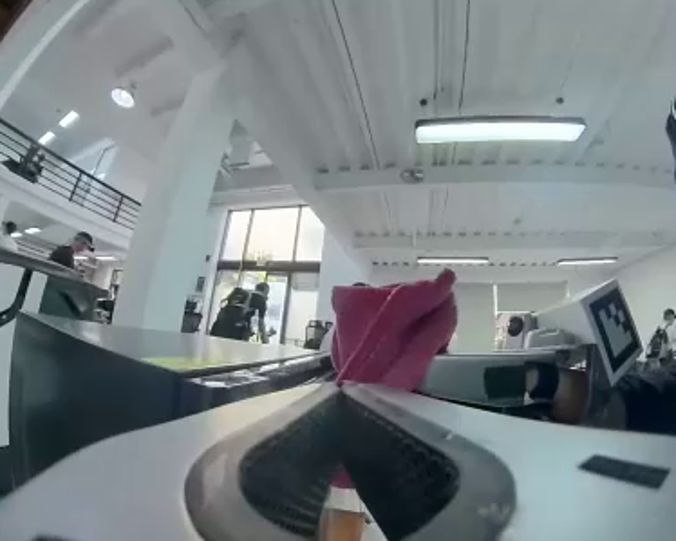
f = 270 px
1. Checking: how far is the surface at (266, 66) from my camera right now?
157 cm.
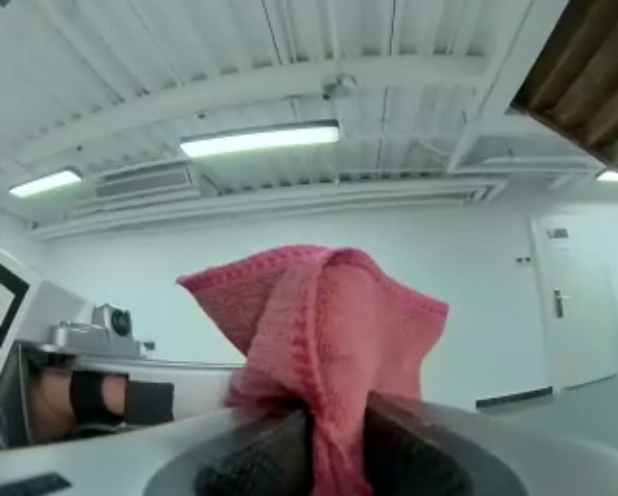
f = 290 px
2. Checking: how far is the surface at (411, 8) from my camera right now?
136 cm.
